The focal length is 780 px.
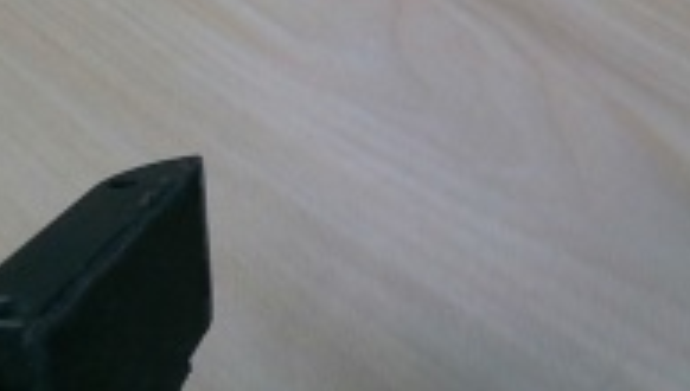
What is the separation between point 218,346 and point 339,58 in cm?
6.7

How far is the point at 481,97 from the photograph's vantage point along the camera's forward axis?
162 mm

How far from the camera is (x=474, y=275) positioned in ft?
0.47

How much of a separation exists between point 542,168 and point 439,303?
0.04 meters

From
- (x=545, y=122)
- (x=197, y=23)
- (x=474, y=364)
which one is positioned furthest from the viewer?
(x=197, y=23)

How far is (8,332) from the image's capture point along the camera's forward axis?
64 millimetres

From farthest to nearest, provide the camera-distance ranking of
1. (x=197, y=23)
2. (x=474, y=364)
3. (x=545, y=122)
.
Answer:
(x=197, y=23) → (x=545, y=122) → (x=474, y=364)

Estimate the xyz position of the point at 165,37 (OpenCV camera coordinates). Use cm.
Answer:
(-4.0, -3.6, 17.9)

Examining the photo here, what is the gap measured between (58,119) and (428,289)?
0.09 m

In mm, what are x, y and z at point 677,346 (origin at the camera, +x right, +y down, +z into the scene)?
(59, 27, 132)

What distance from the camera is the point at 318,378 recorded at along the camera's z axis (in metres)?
0.14

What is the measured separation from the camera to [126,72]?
0.17m

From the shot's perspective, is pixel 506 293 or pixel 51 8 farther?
pixel 51 8

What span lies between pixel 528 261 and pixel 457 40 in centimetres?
5.5

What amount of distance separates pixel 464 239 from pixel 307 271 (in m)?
0.03

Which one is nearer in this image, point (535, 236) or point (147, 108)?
point (535, 236)

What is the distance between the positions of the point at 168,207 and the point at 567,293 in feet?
0.27

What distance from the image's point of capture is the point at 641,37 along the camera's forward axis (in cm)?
16.5

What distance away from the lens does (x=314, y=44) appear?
0.17 m

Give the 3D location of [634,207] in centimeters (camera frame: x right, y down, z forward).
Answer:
(5.7, 0.3, 14.6)

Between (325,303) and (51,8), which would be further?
(51,8)

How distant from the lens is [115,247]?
0.251 ft

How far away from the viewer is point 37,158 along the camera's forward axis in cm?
16.6
